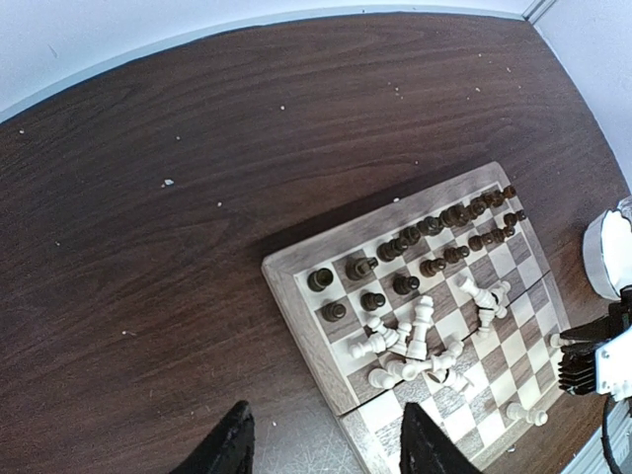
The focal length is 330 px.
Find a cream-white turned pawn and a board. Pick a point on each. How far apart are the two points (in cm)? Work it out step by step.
Cream-white turned pawn: at (376, 345), depth ≈ 25.2 cm
Board: at (510, 365), depth ≈ 29.1 cm
Difference across the image ≈ 15.6 cm
Depth difference = 29.1 - 25.2 = 3.9 cm
Total distance = √(difference across the image² + depth difference²) = √(15.6² + 3.9²) = 16.1 cm
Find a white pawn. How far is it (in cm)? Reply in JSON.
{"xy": [516, 412], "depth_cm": 26.8}
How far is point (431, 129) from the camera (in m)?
0.361
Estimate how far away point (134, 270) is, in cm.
26.0
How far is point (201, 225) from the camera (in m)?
0.282
